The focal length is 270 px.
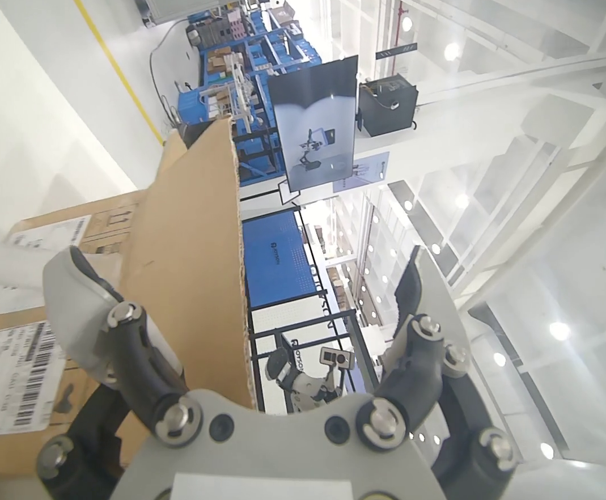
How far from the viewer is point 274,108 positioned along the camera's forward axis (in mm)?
2362

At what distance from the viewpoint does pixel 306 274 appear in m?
3.83

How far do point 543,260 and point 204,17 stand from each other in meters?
7.85

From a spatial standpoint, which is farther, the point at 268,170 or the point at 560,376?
the point at 560,376

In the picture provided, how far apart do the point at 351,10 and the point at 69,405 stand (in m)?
8.51

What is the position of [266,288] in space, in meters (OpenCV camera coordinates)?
(-0.509, 0.534, 3.743)

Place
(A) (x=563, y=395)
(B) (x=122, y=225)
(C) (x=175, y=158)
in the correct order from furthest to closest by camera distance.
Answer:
(A) (x=563, y=395)
(C) (x=175, y=158)
(B) (x=122, y=225)

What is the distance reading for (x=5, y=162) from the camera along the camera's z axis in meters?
0.25

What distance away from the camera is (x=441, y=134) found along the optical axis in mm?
3855

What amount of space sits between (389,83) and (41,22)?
367.8 centimetres

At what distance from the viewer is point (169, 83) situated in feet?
9.10

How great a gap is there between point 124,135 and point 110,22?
0.95 metres

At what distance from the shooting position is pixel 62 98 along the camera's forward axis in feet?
1.16

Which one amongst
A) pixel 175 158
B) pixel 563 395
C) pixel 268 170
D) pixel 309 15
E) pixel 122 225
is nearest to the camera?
pixel 122 225

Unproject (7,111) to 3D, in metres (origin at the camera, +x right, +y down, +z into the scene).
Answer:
(-0.347, -0.163, 0.260)

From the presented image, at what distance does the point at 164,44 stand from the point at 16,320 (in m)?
3.91

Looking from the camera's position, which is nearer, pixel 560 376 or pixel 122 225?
pixel 122 225

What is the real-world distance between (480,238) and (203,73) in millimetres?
6306

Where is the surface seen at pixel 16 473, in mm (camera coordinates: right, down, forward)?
(-163, 130, 128)

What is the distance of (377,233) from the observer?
23.506 ft

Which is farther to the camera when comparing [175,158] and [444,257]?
[444,257]

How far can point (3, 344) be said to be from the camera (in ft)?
0.56

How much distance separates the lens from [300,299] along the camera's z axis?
3.70 m
